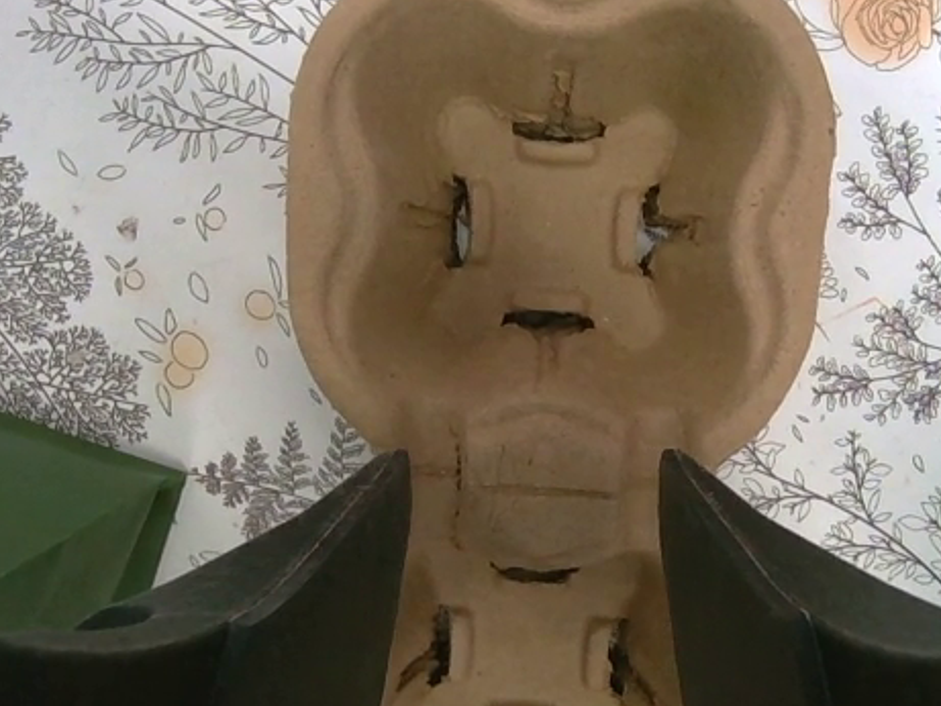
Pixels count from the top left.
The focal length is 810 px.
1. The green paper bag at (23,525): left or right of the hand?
Left
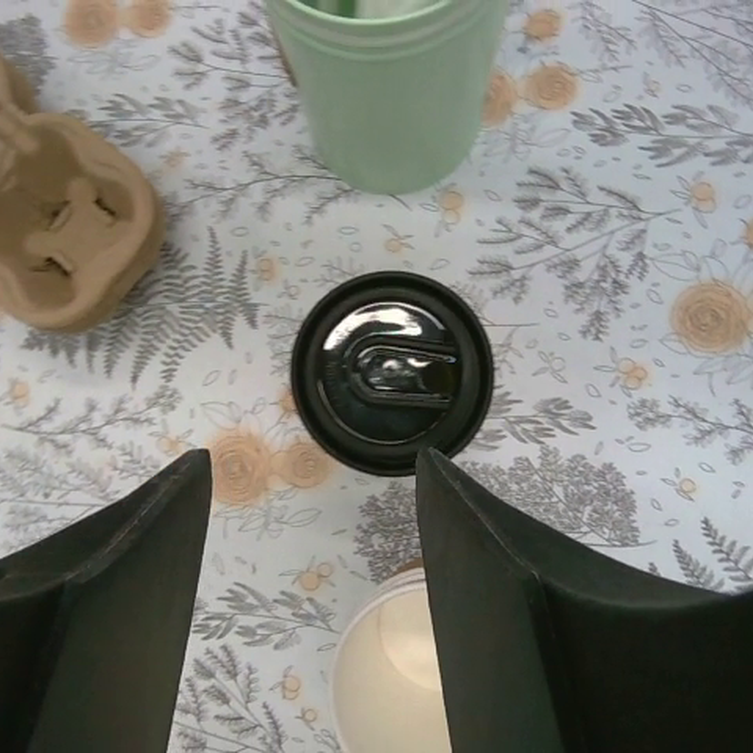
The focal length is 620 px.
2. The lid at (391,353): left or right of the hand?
Right
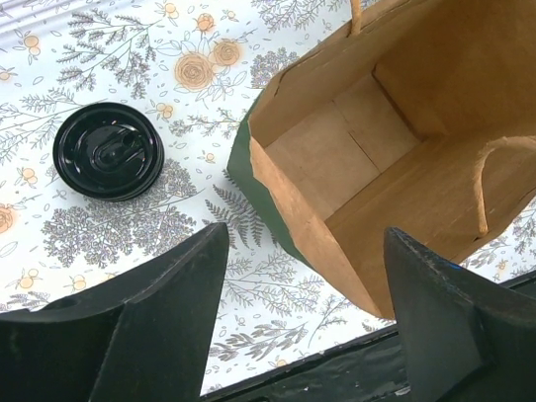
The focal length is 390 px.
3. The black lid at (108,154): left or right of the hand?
Left
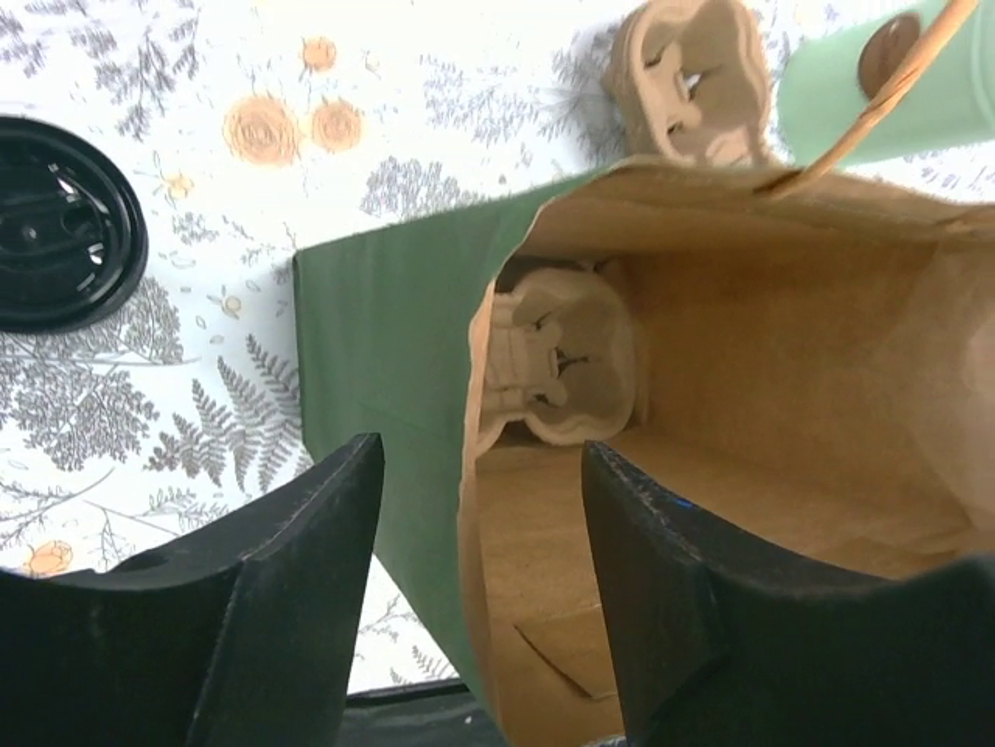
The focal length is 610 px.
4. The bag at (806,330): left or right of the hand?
Right
